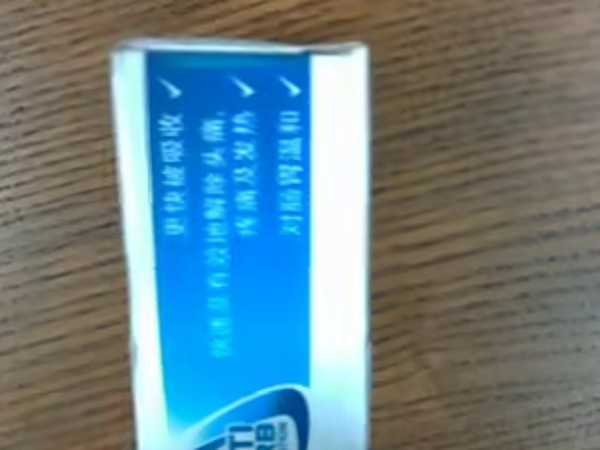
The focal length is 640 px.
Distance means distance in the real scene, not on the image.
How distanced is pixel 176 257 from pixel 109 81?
0.167 feet

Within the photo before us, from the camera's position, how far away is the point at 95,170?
4.28 inches

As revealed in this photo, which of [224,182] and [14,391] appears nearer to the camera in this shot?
[224,182]

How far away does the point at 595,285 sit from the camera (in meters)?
0.117

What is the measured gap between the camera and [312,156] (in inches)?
2.61

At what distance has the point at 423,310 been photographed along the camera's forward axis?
0.117 m

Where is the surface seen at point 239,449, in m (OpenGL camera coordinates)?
(-0.007, -0.025, -0.071)

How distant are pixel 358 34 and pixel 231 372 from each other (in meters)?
0.061

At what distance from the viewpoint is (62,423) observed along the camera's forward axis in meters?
0.119

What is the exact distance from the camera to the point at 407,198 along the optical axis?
0.367ft

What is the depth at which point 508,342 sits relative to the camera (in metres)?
0.119

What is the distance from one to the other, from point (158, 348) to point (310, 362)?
1.7 cm

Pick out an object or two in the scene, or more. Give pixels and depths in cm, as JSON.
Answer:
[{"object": "blue box", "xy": [247, 285], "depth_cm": 6.8}]

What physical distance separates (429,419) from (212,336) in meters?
0.068

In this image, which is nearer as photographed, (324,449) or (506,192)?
(324,449)

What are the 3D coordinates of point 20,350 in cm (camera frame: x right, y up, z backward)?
(-5.2, -2.3, -11.5)

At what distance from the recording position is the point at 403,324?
0.117m
